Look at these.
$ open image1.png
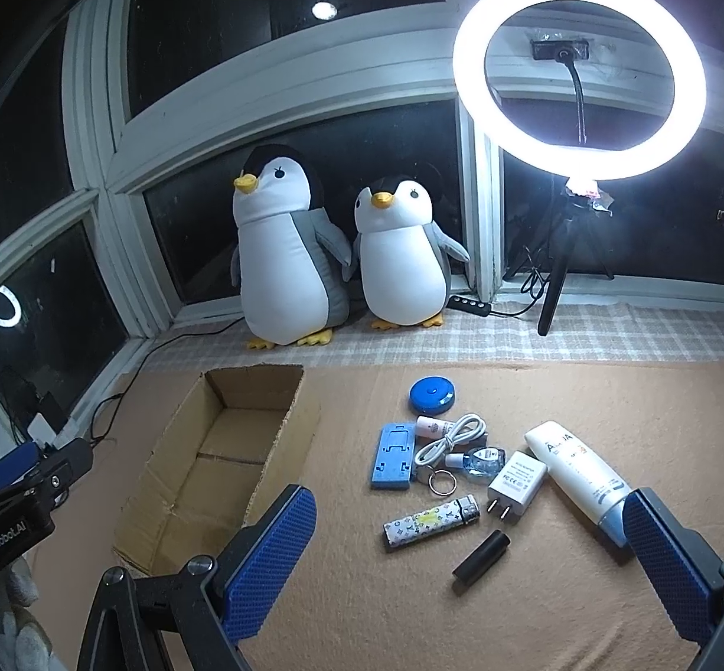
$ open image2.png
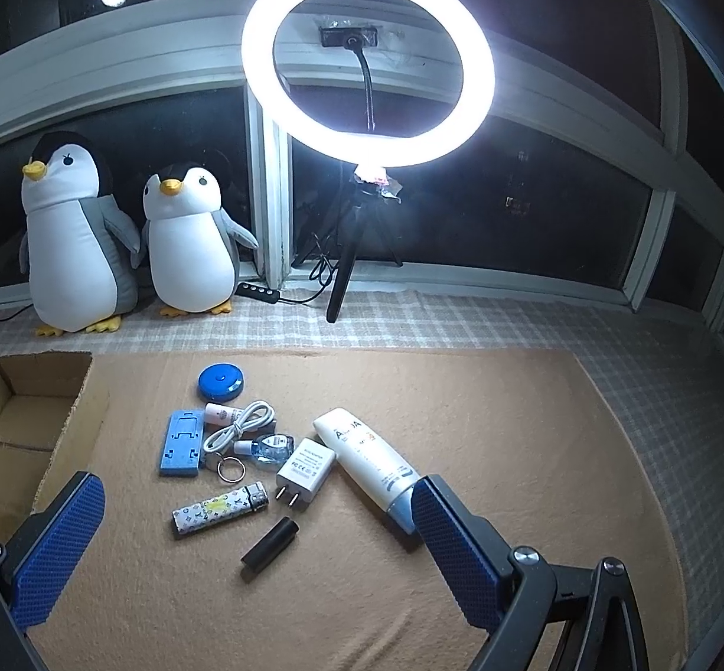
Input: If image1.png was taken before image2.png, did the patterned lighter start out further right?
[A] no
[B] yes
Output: [B]
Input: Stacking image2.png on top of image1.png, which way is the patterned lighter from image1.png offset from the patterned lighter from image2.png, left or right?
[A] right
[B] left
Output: [A]
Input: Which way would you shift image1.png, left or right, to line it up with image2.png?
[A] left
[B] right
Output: [A]
